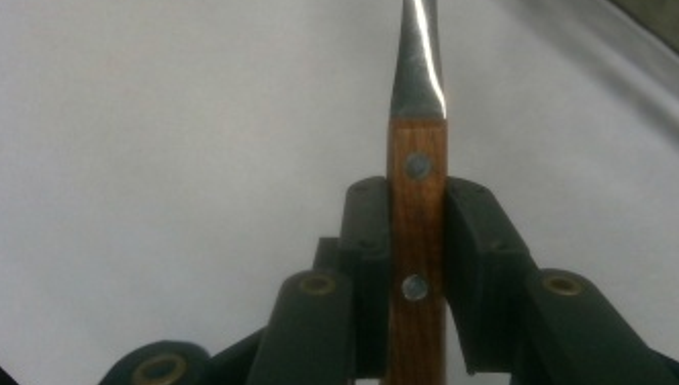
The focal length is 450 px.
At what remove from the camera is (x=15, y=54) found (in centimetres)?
17.7

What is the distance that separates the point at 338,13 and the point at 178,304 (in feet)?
0.391

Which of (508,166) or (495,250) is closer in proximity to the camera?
(495,250)

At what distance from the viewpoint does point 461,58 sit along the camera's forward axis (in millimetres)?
156

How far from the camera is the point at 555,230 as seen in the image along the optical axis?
0.148 m

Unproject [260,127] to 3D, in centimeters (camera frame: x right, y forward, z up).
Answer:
(-2.8, 16.3, 2.3)

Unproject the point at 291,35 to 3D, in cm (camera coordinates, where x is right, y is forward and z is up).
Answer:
(-1.7, 16.4, 5.8)

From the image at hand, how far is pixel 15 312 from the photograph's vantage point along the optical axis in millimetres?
169

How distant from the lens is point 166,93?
0.169 meters

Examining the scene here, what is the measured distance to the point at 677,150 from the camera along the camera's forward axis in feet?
0.472

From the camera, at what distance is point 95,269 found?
6.57 inches

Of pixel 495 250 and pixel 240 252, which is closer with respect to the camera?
pixel 495 250

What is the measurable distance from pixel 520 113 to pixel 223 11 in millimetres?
115

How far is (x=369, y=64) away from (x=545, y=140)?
0.223 ft

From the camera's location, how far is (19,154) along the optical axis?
0.570ft

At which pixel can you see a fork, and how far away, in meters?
[414, 191], 0.082 meters

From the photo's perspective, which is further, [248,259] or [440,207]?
[248,259]

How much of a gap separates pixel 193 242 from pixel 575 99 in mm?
145
